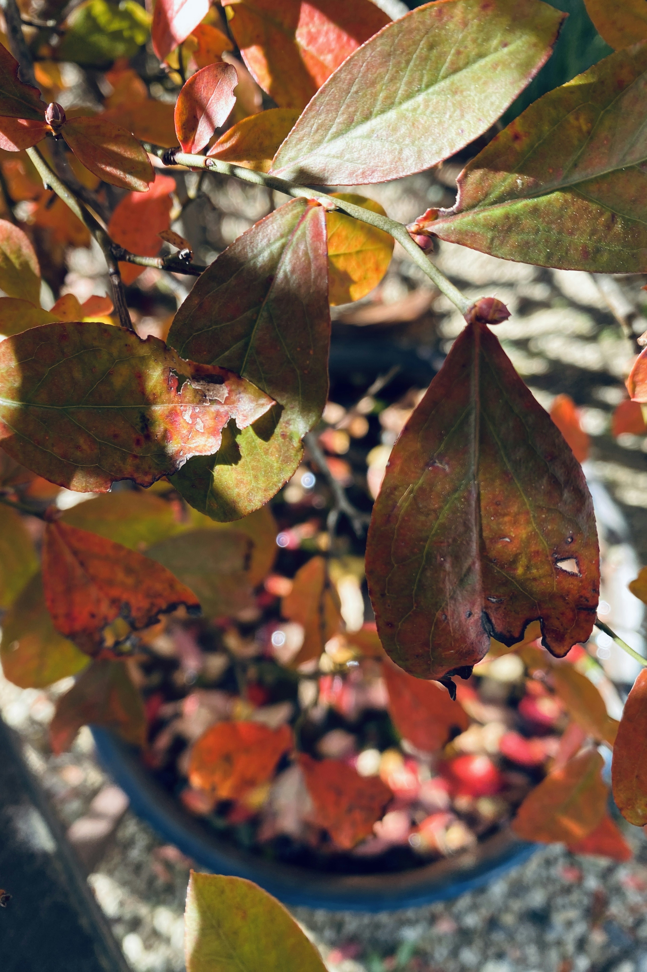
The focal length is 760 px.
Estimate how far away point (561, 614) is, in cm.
14.1
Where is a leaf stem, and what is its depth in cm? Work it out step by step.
Location: (328, 203)
Edge pixels: (145, 145), (471, 302)
Size in pixels = √((471 − 145)² + (302 − 145)²) = 362 px
True size ≈ 6.2 cm
Distance = focal length × true size / size in pixels = 760 × 6.2 / 362 = 13.0 cm
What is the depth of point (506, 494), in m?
0.135
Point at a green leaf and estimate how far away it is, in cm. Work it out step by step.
Location: (480, 522)
Edge pixels: (468, 668), (489, 329)
Size in pixels = √((489 − 468)² + (668 − 329)²) = 340 px
True size ≈ 6.0 cm
Distance = focal length × true size / size in pixels = 760 × 6.0 / 340 = 13.4 cm
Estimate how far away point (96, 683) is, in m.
0.276
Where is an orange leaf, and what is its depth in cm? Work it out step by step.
Location: (103, 584)
Edge pixels: (43, 567), (196, 609)
Size in pixels = √((196 − 43)² + (609 − 567)²) = 159 px
True size ≈ 4.3 cm
Distance = focal length × true size / size in pixels = 760 × 4.3 / 159 = 20.6 cm
